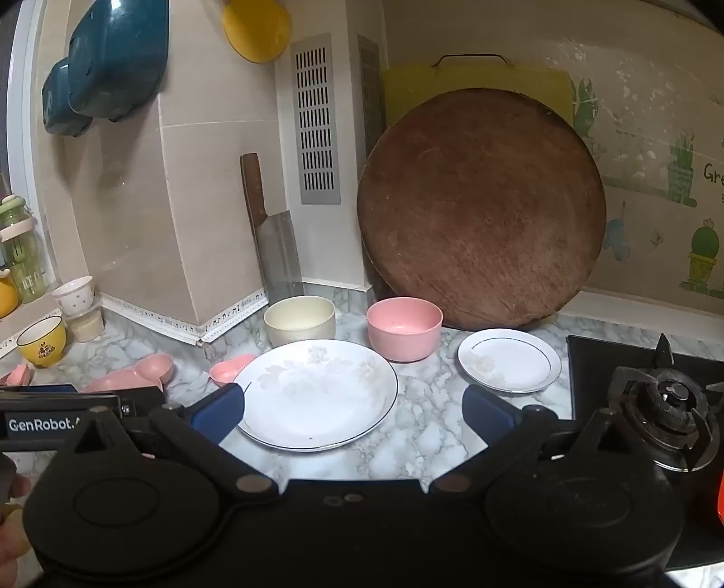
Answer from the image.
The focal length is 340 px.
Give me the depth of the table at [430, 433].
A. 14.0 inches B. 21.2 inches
A. 14.0 inches
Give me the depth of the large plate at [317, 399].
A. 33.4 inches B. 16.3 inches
B. 16.3 inches
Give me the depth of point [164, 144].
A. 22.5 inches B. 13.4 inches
B. 13.4 inches
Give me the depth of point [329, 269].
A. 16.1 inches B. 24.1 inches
B. 24.1 inches
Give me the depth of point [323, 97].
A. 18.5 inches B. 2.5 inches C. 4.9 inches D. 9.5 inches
A. 18.5 inches
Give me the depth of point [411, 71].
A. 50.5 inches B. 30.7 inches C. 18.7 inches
C. 18.7 inches
